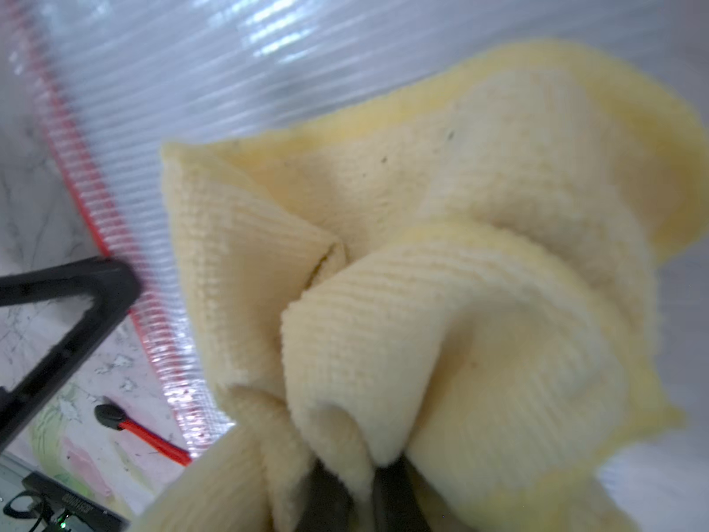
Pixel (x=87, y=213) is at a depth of 126 millimeters.
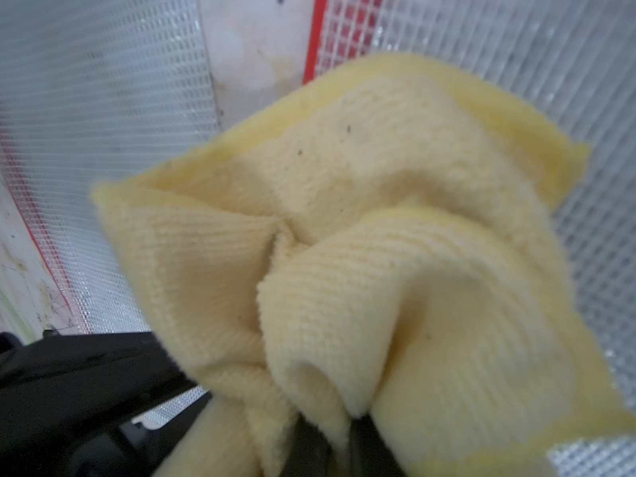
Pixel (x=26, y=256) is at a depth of 222 millimeters.
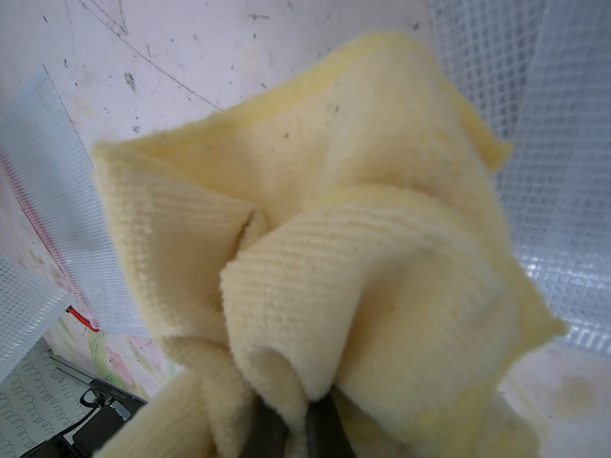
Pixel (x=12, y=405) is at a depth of 503 millimeters.
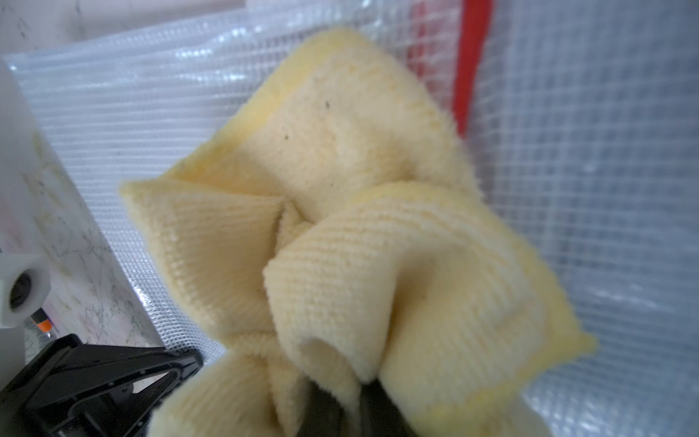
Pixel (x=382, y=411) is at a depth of 61 millimeters.
